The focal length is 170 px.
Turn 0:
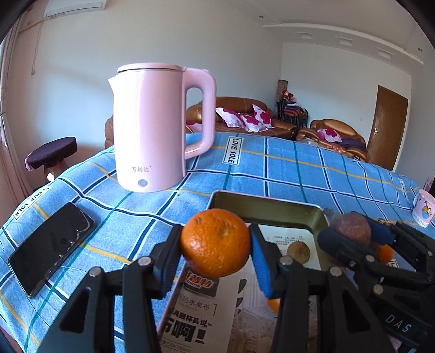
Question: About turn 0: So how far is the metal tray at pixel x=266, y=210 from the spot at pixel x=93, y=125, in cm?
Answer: 216.7 cm

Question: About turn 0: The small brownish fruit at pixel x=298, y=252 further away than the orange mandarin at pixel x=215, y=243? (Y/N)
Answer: Y

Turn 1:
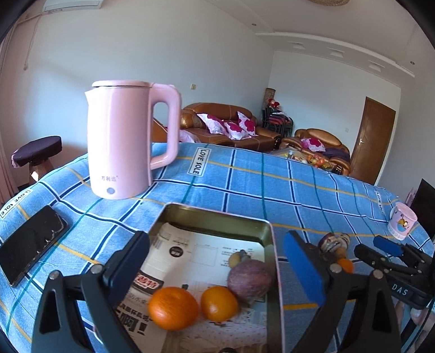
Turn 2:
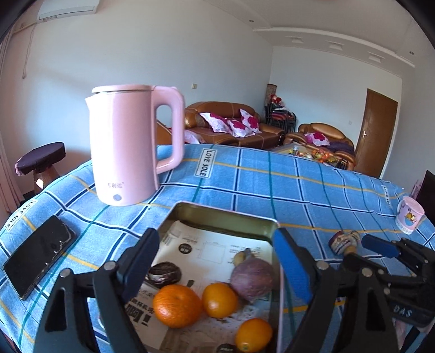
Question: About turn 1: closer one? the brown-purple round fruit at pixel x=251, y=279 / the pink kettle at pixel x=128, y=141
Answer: the brown-purple round fruit

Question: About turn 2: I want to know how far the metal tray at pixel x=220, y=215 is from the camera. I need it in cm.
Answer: 24.1 cm

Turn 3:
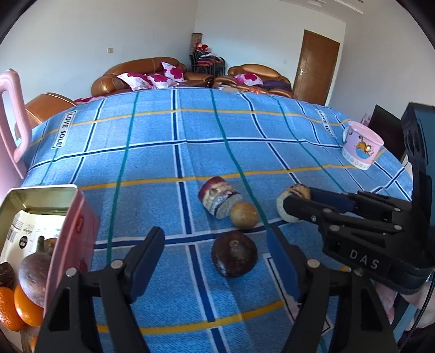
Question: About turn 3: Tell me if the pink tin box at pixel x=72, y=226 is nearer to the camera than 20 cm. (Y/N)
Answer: Y

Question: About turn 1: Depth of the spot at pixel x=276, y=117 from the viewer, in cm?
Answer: 368.5 cm

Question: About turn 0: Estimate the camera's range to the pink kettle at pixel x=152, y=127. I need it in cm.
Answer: 24.9 cm

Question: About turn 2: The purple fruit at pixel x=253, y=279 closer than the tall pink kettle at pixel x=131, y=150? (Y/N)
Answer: Y

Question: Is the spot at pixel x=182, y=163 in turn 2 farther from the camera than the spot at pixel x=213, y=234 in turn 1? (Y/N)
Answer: Y

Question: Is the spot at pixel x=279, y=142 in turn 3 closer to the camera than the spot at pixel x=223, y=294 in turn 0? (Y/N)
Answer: N

